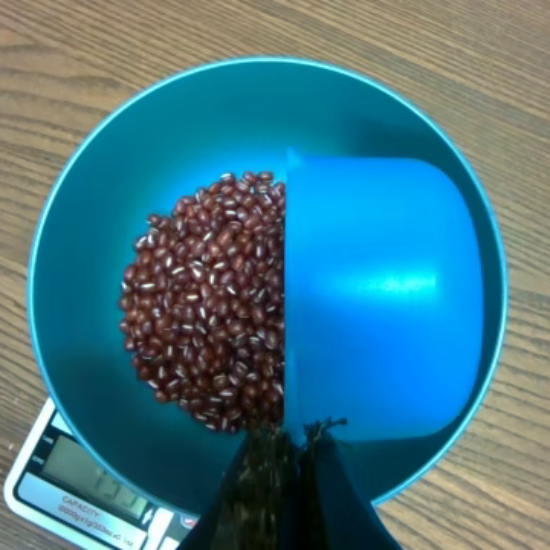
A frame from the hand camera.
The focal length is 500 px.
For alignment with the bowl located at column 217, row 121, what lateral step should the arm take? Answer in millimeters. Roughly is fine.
left: 37 millimetres
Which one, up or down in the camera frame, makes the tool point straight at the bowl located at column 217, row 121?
up
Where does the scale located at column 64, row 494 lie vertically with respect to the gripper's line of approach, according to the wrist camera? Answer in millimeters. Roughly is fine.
down: 122 millimetres
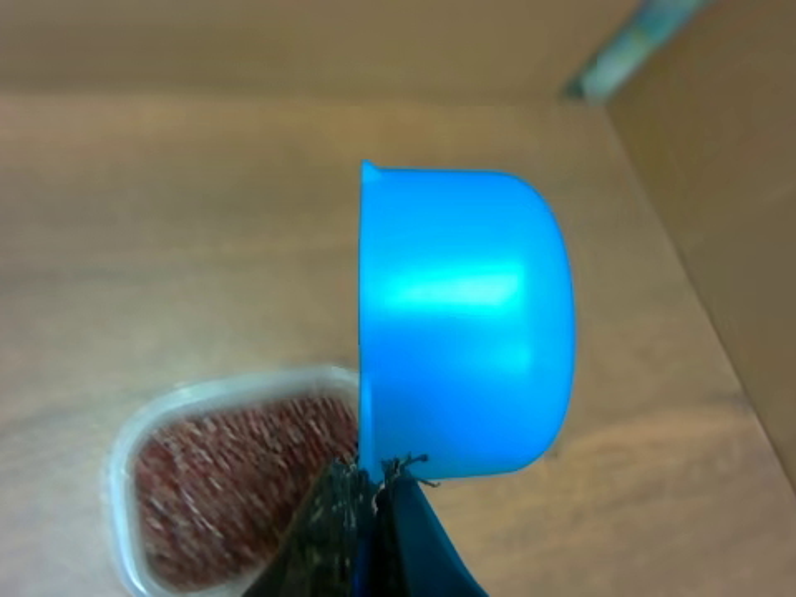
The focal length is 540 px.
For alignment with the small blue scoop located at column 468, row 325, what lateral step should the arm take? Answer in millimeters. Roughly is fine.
right: 17 millimetres
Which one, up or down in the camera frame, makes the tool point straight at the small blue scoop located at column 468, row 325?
up
